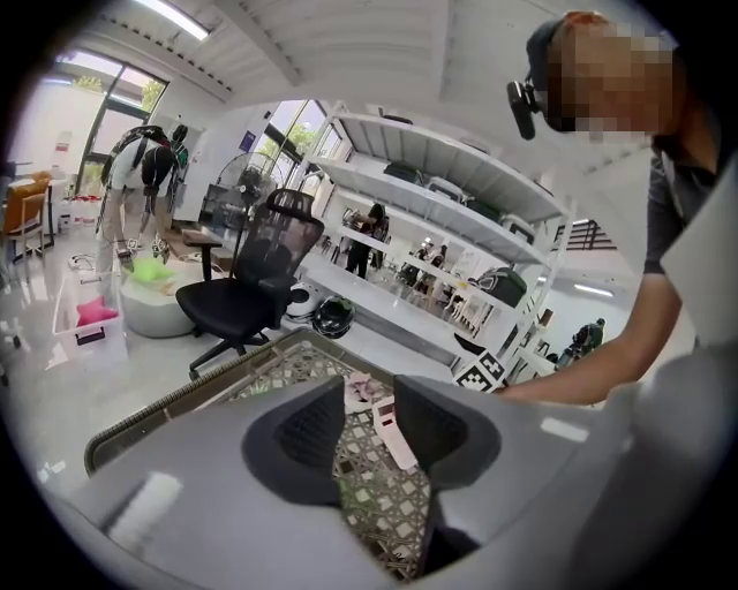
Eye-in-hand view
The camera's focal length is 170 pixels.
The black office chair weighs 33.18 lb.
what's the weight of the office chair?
33.18 lb
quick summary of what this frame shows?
A fisheye view from a gripper over a woven-look basket with a few items in it, in a bright white workspace with shelving, a black office chair and several people around.
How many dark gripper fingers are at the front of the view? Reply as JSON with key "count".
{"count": 2}
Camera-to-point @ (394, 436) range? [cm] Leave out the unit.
29.5
